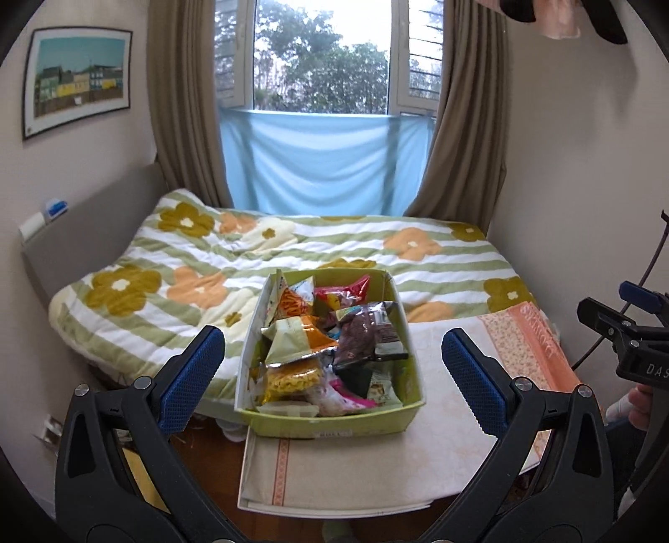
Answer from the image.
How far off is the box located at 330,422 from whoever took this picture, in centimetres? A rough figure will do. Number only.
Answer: 27
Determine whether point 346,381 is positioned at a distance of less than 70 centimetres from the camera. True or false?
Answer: true
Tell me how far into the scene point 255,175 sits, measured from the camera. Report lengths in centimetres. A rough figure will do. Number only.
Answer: 157
